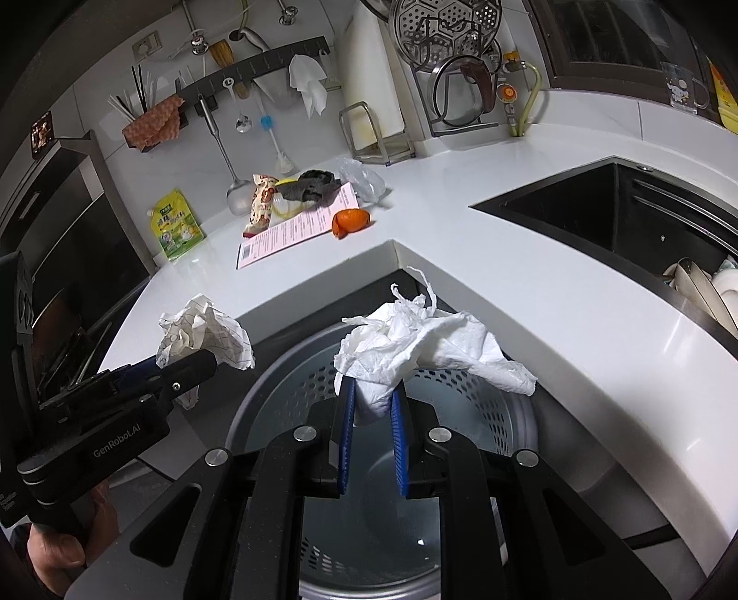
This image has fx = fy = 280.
Check the photo: how much farther is the surface at x=239, y=273 than the surface at x=287, y=454 (millimetres)? Answer: 275
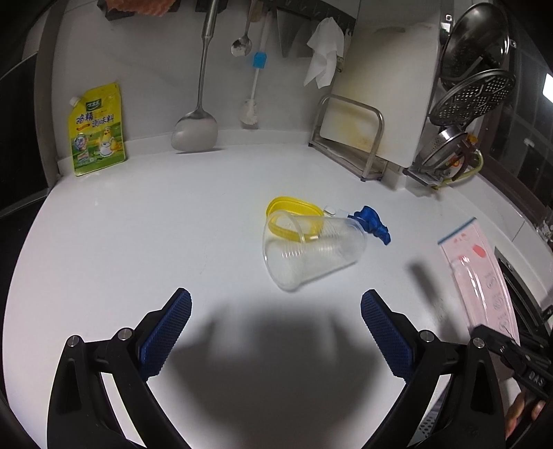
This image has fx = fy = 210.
Check the photo: how much farther is the surface at x=307, y=100 than the surface at x=405, y=93 (millimetres)? Answer: 178
